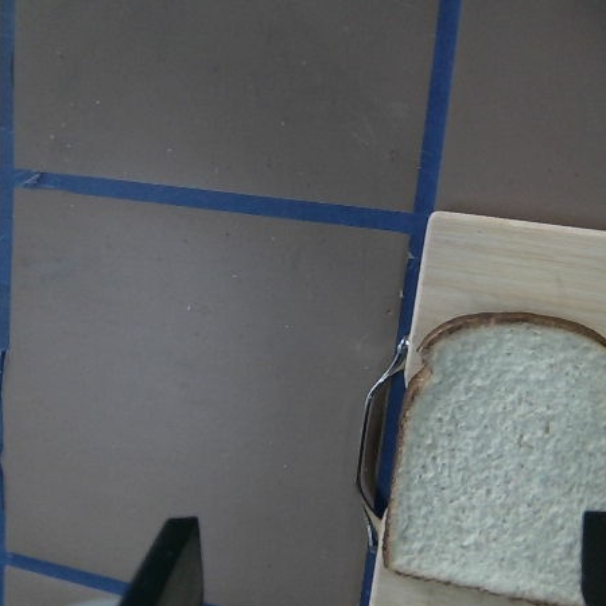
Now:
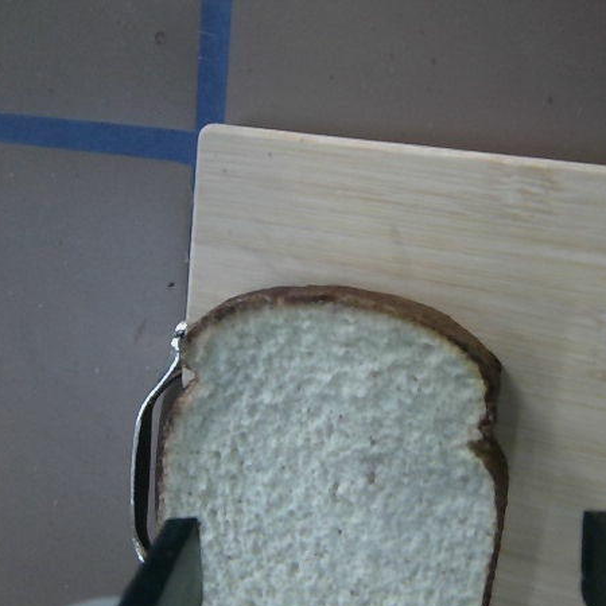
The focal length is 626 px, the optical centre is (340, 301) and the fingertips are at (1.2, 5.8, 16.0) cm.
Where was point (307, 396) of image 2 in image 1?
[505, 380]
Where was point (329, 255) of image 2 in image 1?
[514, 293]
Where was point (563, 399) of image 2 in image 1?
out of view
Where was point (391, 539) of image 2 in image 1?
[557, 468]
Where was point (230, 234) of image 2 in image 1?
[448, 281]
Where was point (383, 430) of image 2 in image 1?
[555, 399]
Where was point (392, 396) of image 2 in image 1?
[562, 379]
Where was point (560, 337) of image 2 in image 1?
out of view
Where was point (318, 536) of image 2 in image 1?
[507, 470]
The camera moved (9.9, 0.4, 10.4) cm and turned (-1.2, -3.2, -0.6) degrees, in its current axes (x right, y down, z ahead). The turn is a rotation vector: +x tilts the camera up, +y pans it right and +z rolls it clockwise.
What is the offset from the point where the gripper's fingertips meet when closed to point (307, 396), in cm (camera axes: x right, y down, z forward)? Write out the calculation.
Match in image 1: (505, 380)
Lens distortion: small
With the camera's turn undone = (505, 380) rotated by (1.2, 3.2, 0.6) degrees = (542, 370)
Disparity in x = 542 - 307 = 235 px
Pixels from centre = 542 - 340 = 202 px
Depth = (focal length · move right - pixels from centre · move ahead) / disparity = (626 · 9.9 - 202 · 10.4) / 235 = (6197.4 - 2100.8) / 235 = 4096.6 / 235 = 17.4 cm
Right of the camera = (x - centre x) · depth / focal length = (307 - 340) · 17.4 / 626 = -0.9 cm
Down from the camera = (y - centre y) · depth / focal length = (396 - 301) · 17.4 / 626 = 2.6 cm
From the fingertips = (right, down, depth) - fingertips = (-0.9, 2.6, 17.4) - (1.2, 5.8, 16.0) = (-2.1, -3.2, 1.4) cm
Would closing now pinch that exact spot? no
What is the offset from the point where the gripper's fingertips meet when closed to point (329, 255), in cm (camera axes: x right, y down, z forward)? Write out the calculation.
Match in image 1: (514, 293)
Lens distortion: small
With the camera's turn undone = (514, 293) rotated by (1.2, 3.2, 0.6) degrees = (553, 282)
Disparity in x = 553 - 329 = 224 px
Pixels from centre = 553 - 340 = 213 px
Depth = (focal length · move right - pixels from centre · move ahead) / disparity = (626 · 9.9 - 213 · 10.4) / 224 = (6197.4 - 2215.2) / 224 = 3982.2 / 224 = 17.8 cm
Right of the camera = (x - centre x) · depth / focal length = (329 - 340) · 17.8 / 626 = -0.3 cm
Down from the camera = (y - centre y) · depth / focal length = (255 - 301) · 17.8 / 626 = -1.3 cm
From the fingertips = (right, down, depth) - fingertips = (-0.3, -1.3, 17.8) - (1.2, 5.8, 16.0) = (-1.5, -7.1, 1.8) cm
Would closing now pinch that exact spot? no
